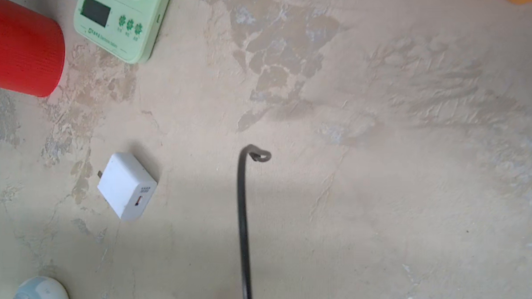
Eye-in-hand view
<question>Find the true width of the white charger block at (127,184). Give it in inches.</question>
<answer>About 2.2 inches</answer>
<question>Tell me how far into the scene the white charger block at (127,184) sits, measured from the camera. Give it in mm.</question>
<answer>About 320 millimeters</answer>
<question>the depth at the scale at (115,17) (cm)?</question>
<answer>About 33.6 centimeters</answer>
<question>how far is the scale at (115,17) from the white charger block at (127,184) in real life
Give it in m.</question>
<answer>About 0.176 meters</answer>
